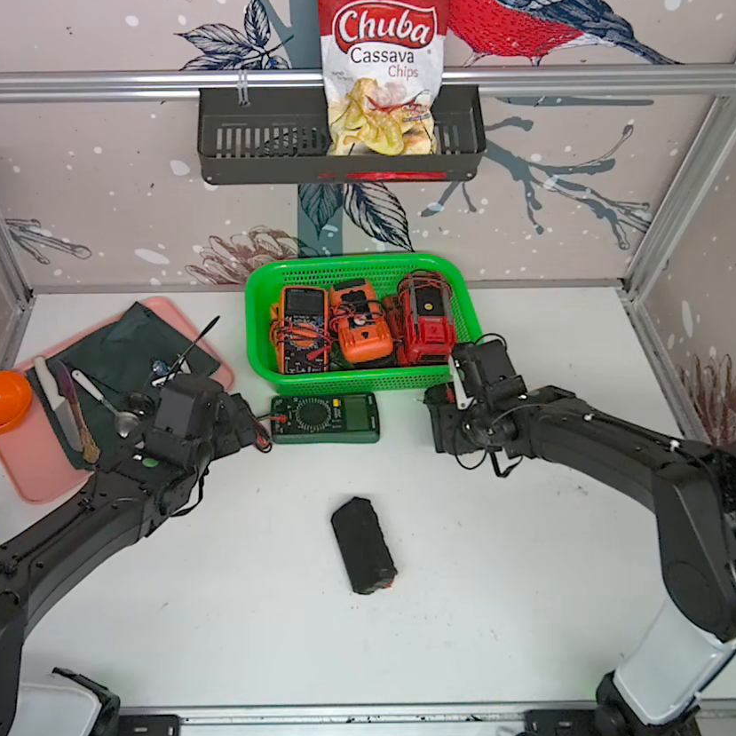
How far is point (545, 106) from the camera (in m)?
1.021
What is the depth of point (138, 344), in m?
1.140
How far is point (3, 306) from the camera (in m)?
1.255
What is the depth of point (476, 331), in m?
1.046
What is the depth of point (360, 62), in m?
0.839
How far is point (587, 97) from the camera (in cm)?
101.4
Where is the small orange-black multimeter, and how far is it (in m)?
(300, 317), 1.068 m
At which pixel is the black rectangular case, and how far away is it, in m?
(369, 563), 0.870 m
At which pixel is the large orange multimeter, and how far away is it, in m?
(363, 331), 1.047 m
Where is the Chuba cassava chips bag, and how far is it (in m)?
(383, 34), 0.828 m
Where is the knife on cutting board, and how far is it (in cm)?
(59, 387), 108.2 cm
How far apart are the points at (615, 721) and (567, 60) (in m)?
0.868
